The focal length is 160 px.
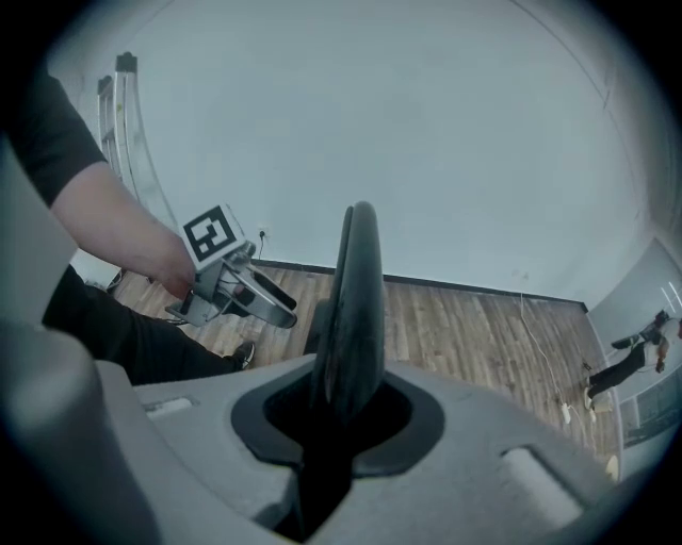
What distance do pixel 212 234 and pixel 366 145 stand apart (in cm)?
80.7

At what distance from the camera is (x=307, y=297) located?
45.49 inches

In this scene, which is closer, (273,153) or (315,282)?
(273,153)

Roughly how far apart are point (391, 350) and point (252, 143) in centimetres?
148.9

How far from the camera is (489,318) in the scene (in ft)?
3.813

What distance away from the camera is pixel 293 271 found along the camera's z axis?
50.42 inches

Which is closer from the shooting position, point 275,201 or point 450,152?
point 450,152

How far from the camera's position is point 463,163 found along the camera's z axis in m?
0.628

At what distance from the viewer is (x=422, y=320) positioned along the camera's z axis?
1121mm

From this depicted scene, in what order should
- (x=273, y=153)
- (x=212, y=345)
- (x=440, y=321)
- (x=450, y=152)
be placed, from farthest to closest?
(x=440, y=321), (x=212, y=345), (x=273, y=153), (x=450, y=152)

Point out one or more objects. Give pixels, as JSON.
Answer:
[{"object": "wall", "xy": [425, 127]}]

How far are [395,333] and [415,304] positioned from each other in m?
0.313

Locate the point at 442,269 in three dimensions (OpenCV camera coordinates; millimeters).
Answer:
(820, -30, 1197)

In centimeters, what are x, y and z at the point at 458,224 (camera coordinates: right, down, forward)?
(75.4, -32.2, 89.0)

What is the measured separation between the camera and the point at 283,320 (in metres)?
0.208

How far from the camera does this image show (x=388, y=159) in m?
0.689

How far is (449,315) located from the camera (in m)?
1.163

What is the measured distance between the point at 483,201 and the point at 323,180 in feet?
3.176
